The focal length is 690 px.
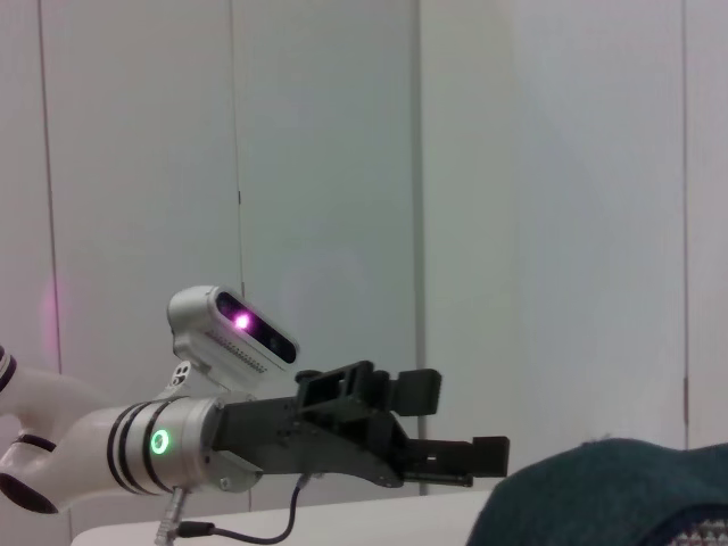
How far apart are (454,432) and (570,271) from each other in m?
0.458

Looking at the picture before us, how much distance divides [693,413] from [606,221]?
0.211 m

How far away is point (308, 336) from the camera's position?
1316mm

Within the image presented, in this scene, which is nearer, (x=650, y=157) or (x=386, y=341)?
(x=650, y=157)

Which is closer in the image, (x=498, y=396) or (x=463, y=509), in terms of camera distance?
(x=463, y=509)

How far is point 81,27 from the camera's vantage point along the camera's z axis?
1238mm

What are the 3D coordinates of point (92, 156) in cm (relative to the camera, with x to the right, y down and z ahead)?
(-50.5, -21.5, 125.7)

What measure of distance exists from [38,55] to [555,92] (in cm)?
93.2

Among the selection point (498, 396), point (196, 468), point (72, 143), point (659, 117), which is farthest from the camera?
point (72, 143)

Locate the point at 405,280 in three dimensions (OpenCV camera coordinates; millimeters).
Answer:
(64, 10, 1317)

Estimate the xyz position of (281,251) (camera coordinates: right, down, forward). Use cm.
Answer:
(-17.1, -4.4, 129.9)

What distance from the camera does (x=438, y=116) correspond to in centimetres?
115.0

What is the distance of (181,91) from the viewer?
4.137ft

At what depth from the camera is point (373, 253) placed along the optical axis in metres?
1.310

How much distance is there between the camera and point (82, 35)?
1240 mm

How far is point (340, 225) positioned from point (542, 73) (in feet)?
1.841

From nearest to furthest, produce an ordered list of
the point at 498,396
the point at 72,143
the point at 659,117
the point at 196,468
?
the point at 196,468
the point at 659,117
the point at 498,396
the point at 72,143

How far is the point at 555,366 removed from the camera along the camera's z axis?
0.832m

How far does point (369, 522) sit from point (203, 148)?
821 mm

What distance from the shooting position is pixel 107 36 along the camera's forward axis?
1244mm

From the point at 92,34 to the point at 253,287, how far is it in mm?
532

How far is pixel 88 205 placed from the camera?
126.3 cm
